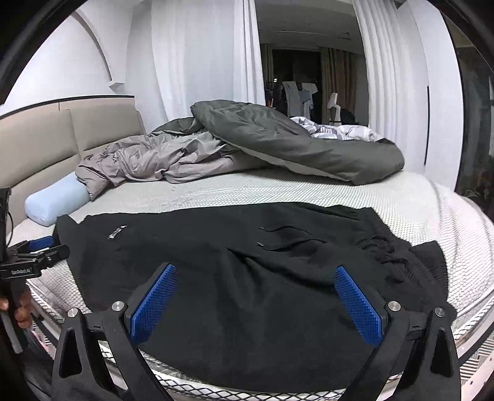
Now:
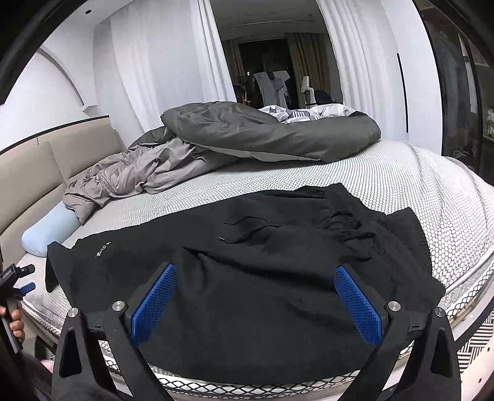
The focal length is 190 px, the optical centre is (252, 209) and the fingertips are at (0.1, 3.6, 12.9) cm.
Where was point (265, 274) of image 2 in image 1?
[313, 285]
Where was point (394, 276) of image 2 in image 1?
[421, 299]
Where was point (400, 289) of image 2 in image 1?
[425, 309]
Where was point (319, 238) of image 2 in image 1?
[363, 258]
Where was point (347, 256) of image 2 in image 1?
[387, 277]
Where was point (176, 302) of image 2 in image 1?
[214, 303]
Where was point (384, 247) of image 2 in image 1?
[414, 273]
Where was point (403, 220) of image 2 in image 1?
[429, 252]
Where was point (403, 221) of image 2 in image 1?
[429, 252]
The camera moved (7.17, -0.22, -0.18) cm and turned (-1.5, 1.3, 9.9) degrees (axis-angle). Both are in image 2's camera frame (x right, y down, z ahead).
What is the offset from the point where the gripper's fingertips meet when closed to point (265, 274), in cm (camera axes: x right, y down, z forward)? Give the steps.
In image 1: (313, 285)
Lens distortion: too large to triangulate
Depth ≈ 20.1 cm
Right of the camera ≈ 1.5 cm
Down from the camera ≈ 7.2 cm
From the fingertips = (right, down, depth) - fingertips = (1.5, 7.2, 20.1) - (0.1, 3.6, 12.9) = (1.4, 3.6, 7.2) cm
Between the fingers? no
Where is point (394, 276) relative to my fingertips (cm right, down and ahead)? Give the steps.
In image 1: (421, 299)
Lens distortion: too large to triangulate
Depth ≈ 15.4 cm
Right of the camera ≈ 15.5 cm
Down from the camera ≈ 7.4 cm
From the fingertips = (right, down, depth) - fingertips = (15.5, 7.4, 15.4) - (0.1, 3.6, 12.9) = (15.4, 3.8, 2.5) cm
Between the fingers? no
